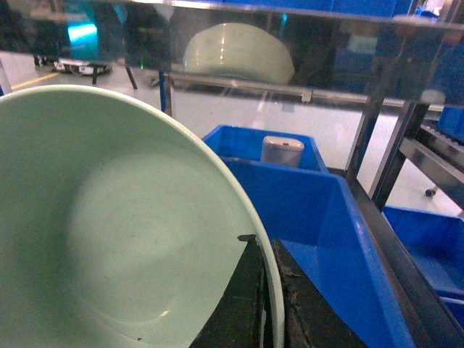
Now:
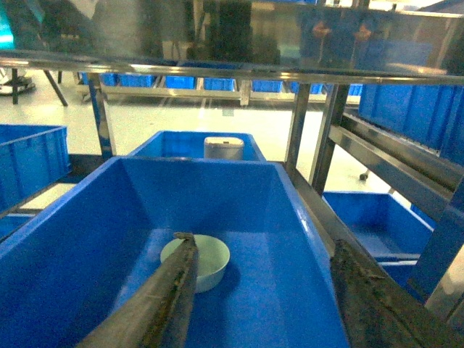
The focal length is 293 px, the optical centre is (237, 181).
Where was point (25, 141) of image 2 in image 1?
hidden
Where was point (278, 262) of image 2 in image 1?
[329, 283]
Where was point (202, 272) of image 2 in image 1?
hidden
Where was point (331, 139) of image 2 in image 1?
[402, 152]
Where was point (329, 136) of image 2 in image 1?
[400, 149]
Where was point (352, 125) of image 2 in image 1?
[429, 140]
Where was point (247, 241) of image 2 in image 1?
[297, 252]
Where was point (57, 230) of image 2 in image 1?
hidden
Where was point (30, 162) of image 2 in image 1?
hidden
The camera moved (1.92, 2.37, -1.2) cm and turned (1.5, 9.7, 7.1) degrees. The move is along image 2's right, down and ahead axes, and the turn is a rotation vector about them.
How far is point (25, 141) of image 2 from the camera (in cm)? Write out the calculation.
Match in image 1: hidden, so can't triangulate
Depth: about 79.2 cm
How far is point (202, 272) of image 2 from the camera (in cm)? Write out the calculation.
Match in image 1: hidden, so can't triangulate
Depth: about 52.9 cm
